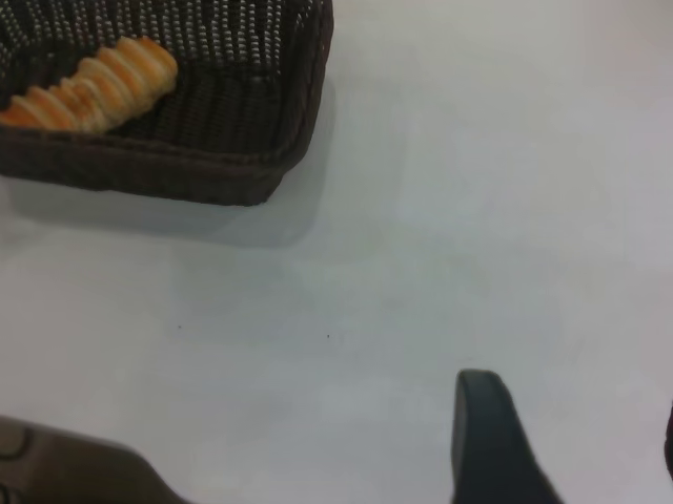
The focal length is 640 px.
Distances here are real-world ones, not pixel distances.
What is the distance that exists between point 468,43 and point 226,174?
0.31m

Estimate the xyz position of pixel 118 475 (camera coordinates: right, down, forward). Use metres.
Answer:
(-0.134, 0.138, 0.408)

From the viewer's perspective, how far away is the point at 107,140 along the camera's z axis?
1.417ft

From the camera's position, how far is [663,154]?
21.74 inches

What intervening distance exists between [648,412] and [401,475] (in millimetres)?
175

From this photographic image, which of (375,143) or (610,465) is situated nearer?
(610,465)

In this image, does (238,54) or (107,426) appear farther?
(238,54)

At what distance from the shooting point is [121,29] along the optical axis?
1.862 feet

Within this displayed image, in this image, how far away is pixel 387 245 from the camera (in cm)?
49.9

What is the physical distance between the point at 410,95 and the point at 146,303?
29.6cm

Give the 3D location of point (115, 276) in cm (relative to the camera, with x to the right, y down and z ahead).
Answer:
(-16.0, 1.4, 47.8)

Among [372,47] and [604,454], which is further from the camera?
[372,47]

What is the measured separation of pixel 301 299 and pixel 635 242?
0.875 ft

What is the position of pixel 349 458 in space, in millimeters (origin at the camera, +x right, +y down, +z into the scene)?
(12, 131, 416)

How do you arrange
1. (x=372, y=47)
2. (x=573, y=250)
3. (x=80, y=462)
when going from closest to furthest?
(x=80, y=462) < (x=573, y=250) < (x=372, y=47)

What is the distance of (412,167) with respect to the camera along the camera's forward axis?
0.54 m

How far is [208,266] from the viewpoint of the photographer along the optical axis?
48.5 centimetres

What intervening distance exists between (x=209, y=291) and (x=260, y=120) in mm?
168

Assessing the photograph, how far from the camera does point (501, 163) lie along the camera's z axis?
0.54 metres

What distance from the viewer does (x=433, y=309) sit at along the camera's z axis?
1.548ft

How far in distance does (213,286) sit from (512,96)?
12.60 inches

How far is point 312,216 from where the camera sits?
51.0cm

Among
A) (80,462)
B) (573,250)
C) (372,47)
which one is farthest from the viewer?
(372,47)
